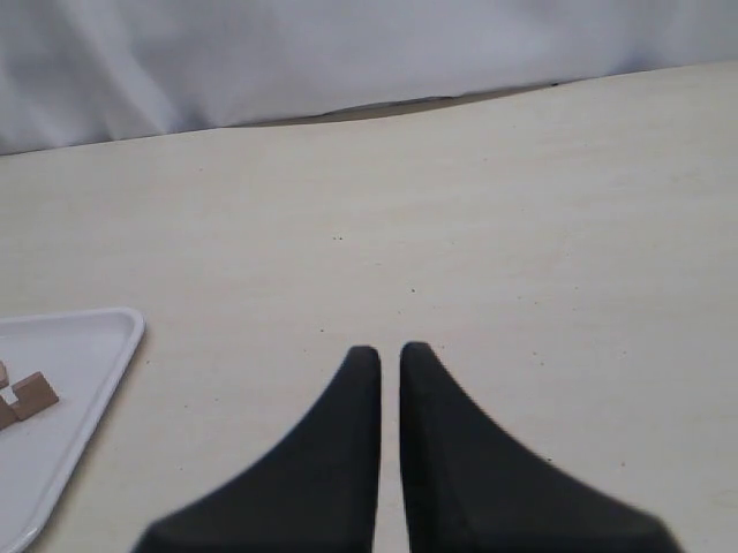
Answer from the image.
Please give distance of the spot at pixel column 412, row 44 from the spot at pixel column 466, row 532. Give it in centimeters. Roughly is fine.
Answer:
It's about 68 centimeters.
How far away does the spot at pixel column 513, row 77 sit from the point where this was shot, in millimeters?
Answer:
About 702 millimeters from the camera.
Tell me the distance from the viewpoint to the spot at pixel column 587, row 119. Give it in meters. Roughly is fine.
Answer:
Looks like 0.62 meters.
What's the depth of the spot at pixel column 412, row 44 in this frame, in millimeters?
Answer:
Maybe 676 millimeters.
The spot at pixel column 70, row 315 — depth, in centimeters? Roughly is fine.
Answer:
It's roughly 44 centimeters from the lens.
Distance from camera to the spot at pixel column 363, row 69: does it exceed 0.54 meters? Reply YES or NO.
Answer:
YES.
